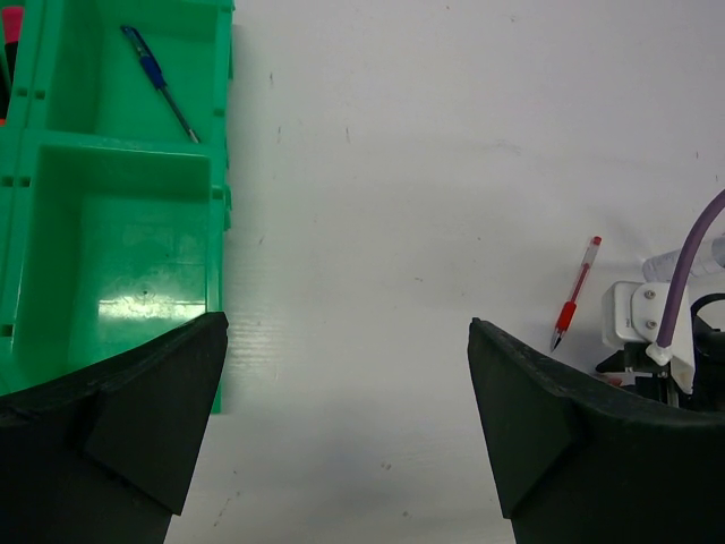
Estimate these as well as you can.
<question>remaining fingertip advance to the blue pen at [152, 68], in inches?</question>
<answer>11.4</answer>
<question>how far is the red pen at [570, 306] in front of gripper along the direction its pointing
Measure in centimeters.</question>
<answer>17.2</answer>
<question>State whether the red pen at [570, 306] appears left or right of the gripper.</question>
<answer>right</answer>
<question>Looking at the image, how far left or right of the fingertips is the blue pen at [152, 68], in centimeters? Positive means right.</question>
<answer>-17.5</answer>
